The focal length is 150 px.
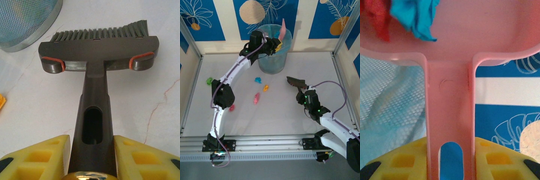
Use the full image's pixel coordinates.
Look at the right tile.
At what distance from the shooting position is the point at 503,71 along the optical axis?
0.601 meters

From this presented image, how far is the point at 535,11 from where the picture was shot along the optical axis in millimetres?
102

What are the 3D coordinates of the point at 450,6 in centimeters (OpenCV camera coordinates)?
(0.0, -6.6, 11.6)

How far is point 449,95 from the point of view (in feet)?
0.262

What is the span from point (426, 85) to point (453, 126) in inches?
1.05

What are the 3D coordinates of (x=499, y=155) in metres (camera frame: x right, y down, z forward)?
(0.024, 0.032, 0.073)

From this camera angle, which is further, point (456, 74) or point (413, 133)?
point (413, 133)

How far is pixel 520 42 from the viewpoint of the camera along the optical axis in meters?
0.107

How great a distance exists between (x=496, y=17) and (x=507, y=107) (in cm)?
52.7

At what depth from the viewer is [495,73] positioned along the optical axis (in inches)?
23.94

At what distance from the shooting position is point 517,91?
582mm

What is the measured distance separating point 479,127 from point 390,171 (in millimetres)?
584

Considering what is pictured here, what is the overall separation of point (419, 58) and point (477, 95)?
56.8cm

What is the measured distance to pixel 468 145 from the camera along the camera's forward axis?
0.256 feet

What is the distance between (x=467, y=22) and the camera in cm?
11.5

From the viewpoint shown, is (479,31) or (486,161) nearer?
(486,161)

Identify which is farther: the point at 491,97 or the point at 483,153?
the point at 491,97
